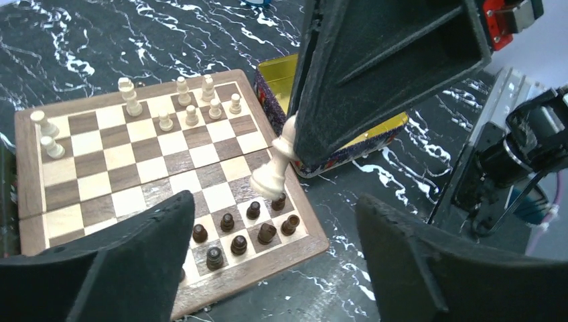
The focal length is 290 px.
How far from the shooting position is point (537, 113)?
1.150 feet

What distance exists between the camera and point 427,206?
1.330 feet

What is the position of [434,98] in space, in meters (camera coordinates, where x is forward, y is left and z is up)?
(0.519, -0.281, 0.118)

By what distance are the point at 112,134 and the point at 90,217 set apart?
10.3cm

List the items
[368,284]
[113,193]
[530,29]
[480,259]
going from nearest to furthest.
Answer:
[480,259], [113,193], [368,284], [530,29]

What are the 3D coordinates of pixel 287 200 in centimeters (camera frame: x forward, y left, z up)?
(34.4, -1.0, -4.4)

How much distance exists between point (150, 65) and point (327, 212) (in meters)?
0.34

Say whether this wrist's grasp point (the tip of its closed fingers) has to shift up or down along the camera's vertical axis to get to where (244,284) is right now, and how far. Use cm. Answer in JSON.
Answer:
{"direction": "down", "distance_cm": 10.5}

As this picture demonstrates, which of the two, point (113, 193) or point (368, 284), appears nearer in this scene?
point (113, 193)

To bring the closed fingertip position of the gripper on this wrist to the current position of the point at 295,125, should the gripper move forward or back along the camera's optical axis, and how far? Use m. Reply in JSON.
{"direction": "back", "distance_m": 0.024}

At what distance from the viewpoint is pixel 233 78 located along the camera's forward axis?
1.390 feet

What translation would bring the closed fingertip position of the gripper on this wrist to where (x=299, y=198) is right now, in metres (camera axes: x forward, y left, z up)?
(0.199, -0.027, -0.024)

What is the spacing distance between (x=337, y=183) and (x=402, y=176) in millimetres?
102

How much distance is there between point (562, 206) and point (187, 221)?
580 mm

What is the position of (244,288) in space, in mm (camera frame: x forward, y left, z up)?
(295, 35, -127)

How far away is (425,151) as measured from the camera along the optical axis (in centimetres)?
45.3

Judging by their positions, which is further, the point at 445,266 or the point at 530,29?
the point at 530,29

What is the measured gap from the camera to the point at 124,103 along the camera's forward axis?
0.37 metres

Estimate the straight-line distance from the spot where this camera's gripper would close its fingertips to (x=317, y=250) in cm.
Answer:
19.5

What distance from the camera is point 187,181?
0.33m

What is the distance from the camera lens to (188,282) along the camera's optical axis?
28.4 centimetres

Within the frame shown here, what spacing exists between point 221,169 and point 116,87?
0.21 m

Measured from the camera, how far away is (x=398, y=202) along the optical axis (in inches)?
15.72

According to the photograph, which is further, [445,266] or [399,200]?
[399,200]

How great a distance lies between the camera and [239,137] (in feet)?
1.23

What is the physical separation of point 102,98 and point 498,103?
0.66 metres

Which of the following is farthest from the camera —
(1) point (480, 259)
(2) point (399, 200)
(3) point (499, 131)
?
(3) point (499, 131)
